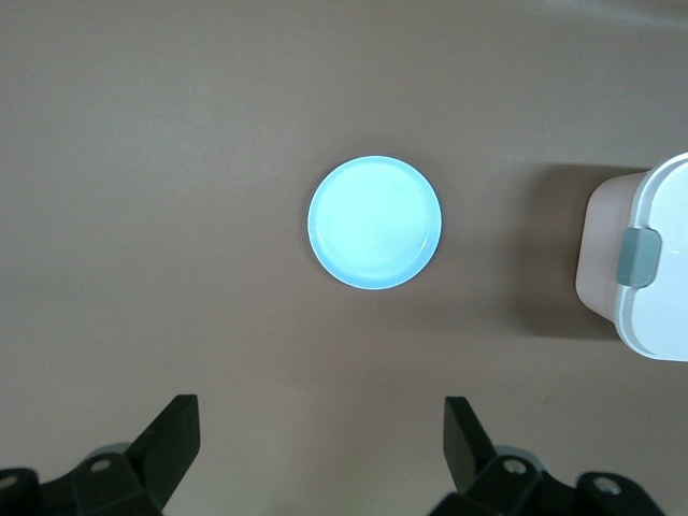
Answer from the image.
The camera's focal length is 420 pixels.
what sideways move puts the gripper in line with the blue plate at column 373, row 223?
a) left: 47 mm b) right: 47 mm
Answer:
b
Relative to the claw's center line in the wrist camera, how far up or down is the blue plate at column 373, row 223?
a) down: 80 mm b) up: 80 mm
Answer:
b
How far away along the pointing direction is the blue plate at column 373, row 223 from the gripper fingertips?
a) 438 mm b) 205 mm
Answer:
a
